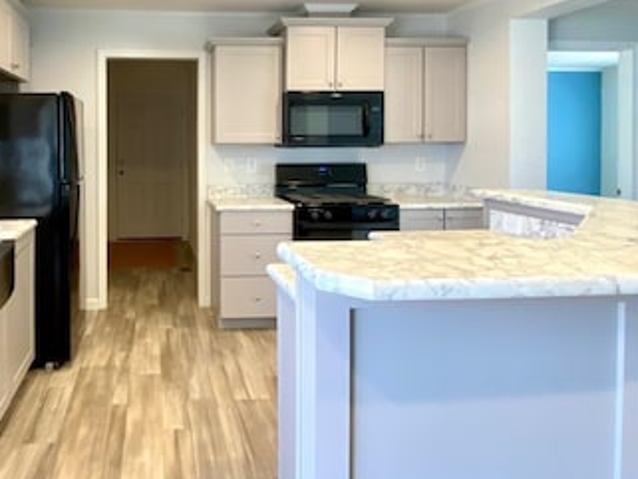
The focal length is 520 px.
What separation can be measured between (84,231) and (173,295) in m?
1.12

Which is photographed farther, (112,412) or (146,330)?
(146,330)

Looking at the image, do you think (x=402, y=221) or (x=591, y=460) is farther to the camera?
(x=402, y=221)

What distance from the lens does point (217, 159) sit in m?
4.13

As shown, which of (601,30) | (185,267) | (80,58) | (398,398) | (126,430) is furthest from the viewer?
(185,267)

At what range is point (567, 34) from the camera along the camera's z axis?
424 centimetres

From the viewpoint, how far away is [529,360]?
138 centimetres

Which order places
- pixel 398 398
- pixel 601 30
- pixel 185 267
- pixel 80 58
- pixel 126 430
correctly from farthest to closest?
pixel 185 267 > pixel 601 30 > pixel 80 58 > pixel 126 430 > pixel 398 398

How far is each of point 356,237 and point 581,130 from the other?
127 inches

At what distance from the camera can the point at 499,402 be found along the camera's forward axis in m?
1.38

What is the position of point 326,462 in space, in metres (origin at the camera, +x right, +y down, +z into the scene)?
(-0.01, 0.46, 1.24)

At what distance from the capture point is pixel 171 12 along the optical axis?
12.3 ft

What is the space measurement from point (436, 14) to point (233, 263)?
2.70m

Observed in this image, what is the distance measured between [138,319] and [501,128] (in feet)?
9.78

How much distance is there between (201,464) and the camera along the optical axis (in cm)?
233

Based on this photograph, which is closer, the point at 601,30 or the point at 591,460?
the point at 591,460

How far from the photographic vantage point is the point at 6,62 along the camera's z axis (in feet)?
8.88

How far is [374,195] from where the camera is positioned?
442 cm

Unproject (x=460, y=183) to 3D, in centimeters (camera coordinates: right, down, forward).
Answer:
(105, -49, 453)

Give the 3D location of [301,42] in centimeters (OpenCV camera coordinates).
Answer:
(-15, -148, 377)

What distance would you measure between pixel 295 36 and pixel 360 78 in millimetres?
594

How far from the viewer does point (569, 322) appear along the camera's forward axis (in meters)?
1.39

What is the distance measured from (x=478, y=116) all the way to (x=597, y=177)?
7.48ft
